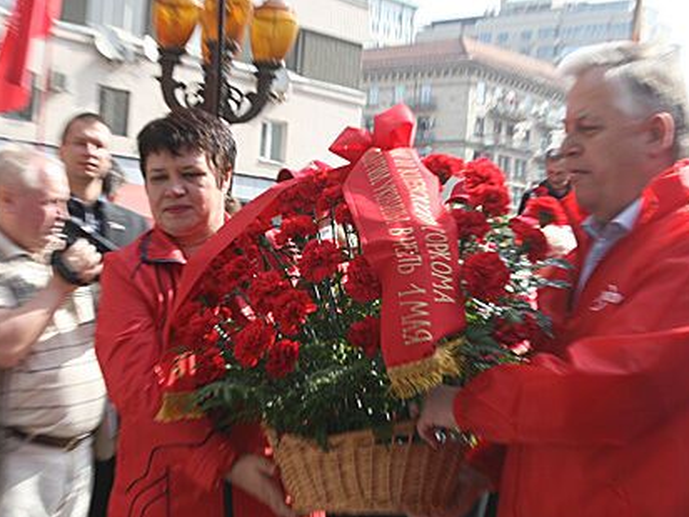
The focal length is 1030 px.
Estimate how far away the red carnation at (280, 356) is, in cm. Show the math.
Edges: (283, 338), (283, 377)
Actual size ≈ 7.7 cm
Size in pixels = 377 − 338 = 39 px
Distance = focal length × actual size / size in pixels = 1030 × 7.7 / 39 = 203.4 cm
